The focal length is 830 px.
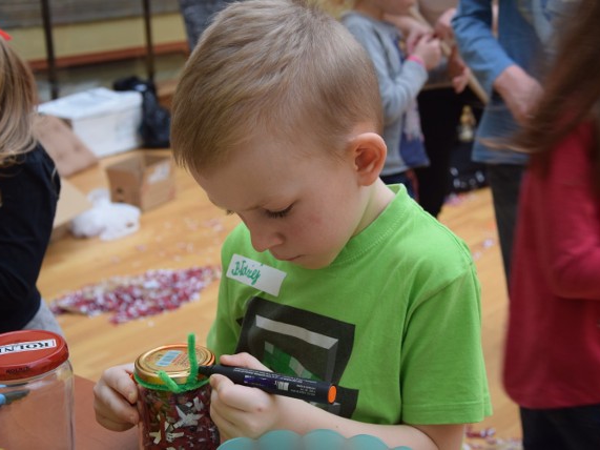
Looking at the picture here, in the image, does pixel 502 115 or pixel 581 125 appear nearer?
pixel 581 125

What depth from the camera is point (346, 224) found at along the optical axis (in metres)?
0.99

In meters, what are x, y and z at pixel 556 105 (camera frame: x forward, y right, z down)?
(1.20, 0.37, -0.17)

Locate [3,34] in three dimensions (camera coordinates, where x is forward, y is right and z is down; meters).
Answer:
(1.62, -0.58, -0.37)

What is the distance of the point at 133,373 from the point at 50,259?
3007 mm

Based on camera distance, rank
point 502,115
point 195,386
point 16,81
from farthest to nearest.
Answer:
1. point 502,115
2. point 16,81
3. point 195,386

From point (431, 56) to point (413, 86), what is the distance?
0.71 feet

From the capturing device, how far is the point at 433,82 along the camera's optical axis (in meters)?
2.84

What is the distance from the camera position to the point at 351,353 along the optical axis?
102 centimetres

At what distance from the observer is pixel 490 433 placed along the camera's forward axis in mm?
2375

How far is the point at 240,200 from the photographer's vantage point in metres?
0.93

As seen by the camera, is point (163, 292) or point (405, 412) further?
point (163, 292)

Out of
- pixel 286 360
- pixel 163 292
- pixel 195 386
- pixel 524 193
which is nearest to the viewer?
pixel 195 386

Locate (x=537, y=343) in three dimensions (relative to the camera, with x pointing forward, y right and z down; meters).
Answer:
(1.27, 0.36, 0.18)

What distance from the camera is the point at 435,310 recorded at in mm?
966

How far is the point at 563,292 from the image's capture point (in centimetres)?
121

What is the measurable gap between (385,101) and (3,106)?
3.39ft

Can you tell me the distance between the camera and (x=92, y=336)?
3.05 m

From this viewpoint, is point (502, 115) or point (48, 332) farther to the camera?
point (502, 115)

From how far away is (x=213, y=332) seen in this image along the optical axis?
4.01 ft

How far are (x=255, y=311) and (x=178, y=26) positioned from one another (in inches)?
222

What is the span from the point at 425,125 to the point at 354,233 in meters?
1.92

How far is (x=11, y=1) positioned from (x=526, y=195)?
479 cm
